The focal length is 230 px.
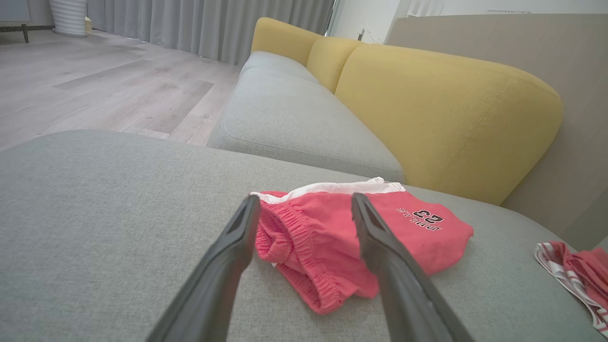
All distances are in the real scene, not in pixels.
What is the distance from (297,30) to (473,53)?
2003 millimetres

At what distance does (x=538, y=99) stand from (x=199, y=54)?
3622 mm

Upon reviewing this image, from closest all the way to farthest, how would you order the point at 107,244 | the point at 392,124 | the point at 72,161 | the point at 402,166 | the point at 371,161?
the point at 107,244
the point at 72,161
the point at 371,161
the point at 402,166
the point at 392,124

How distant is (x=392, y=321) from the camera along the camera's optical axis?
6.7 cm

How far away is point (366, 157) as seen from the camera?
644mm

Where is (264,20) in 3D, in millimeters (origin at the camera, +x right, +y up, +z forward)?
(-414, 1699, 2405)

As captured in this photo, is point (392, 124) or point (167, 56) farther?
point (167, 56)

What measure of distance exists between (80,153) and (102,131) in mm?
91

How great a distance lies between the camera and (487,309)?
243 millimetres

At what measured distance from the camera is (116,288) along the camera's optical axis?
0.166 m

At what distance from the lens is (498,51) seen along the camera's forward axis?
83.6 centimetres

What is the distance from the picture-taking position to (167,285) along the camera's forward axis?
17.7 cm

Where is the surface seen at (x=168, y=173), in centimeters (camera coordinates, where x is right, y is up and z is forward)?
(-17.5, 1.0, 29.7)

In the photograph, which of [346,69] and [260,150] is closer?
[260,150]

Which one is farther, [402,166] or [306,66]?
[306,66]

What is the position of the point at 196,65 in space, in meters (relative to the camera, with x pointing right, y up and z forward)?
(-1.195, 1.292, 2.555)

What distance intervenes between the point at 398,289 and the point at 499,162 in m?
0.749

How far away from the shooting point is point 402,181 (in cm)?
69.2

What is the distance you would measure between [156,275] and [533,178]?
36.74 inches

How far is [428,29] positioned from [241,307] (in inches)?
62.49

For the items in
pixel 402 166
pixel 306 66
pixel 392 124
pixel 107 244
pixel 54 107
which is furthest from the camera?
pixel 306 66

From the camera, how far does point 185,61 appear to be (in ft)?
8.496

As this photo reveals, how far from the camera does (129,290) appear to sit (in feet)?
0.546
